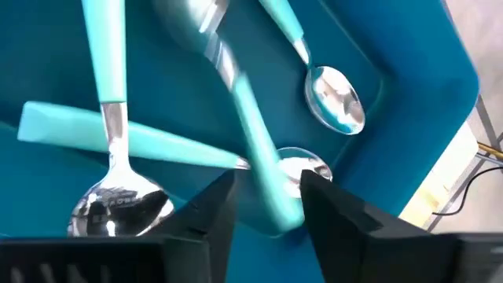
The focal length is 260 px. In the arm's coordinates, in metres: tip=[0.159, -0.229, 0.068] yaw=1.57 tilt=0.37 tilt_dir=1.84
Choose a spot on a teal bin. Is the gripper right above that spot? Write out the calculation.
Teal bin: at (387, 40)
Spot straight below the gripper: (227, 140)
Error right in the picture ≈ 0.108 m
Error up in the picture ≈ 0.067 m
Picture right, in the arm's axes = (cos(yaw), sin(yaw)) = (cos(1.57), sin(1.57)) = (0.001, 1.000)
Picture up, in the arm's axes = (-sin(yaw), cos(yaw)) = (-1.000, 0.001)
Move = error right * picture right + error up * picture up = 0.108 * (0.001, 1.000) + 0.067 * (-1.000, 0.001) = (-0.067, 0.108) m
Target = tip + move = (0.159, -0.229) + (-0.067, 0.108) = (0.092, -0.121) m
Length of the move = sqrt((-0.067)^2 + 0.108^2) = 0.127 m
Lined up (within 0.02 m)? 0.127 >= 0.02, so no
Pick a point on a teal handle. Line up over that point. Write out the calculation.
Teal handle: at (49, 123)
Spot straight below the gripper: (227, 140)
Error right in the picture ≈ -0.089 m
Error up in the picture ≈ 0.024 m
Picture right, in the arm's axes = (cos(yaw), sin(yaw)) = (cos(1.57), sin(1.57)) = (0.001, 1.000)
Picture up, in the arm's axes = (-sin(yaw), cos(yaw)) = (-1.000, 0.001)
Move = error right * picture right + error up * picture up = -0.089 * (0.001, 1.000) + 0.024 * (-1.000, 0.001) = (-0.024, -0.089) m
Target = tip + move = (0.159, -0.229) + (-0.024, -0.089) = (0.135, -0.318) m
Length of the move = sqrt((-0.024)^2 + (-0.089)^2) = 0.092 m
Lined up already (within 0.02 m)? 0.092 >= 0.02, so no
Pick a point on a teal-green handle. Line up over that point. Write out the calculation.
Teal-green handle: at (104, 11)
Spot straight below the gripper: (227, 140)
Error right in the picture ≈ -0.062 m
Error up in the picture ≈ 0.069 m
Picture right, in the arm's axes = (cos(yaw), sin(yaw)) = (cos(1.57), sin(1.57)) = (0.001, 1.000)
Picture up, in the arm's axes = (-sin(yaw), cos(yaw)) = (-1.000, 0.001)
Move = error right * picture right + error up * picture up = -0.062 * (0.001, 1.000) + 0.069 * (-1.000, 0.001) = (-0.069, -0.062) m
Target = tip + move = (0.159, -0.229) + (-0.069, -0.062) = (0.090, -0.291) m
Length of the move = sqrt((-0.069)^2 + (-0.062)^2) = 0.093 m
Lined up already (within 0.02 m)? 0.093 >= 0.02, so no
